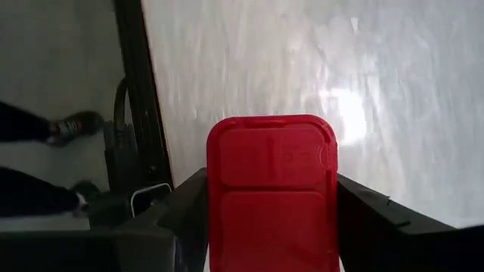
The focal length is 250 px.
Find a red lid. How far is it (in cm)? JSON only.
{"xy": [273, 152], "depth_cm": 8.5}
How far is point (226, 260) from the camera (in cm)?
8.5
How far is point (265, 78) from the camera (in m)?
0.170
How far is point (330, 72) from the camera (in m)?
0.166
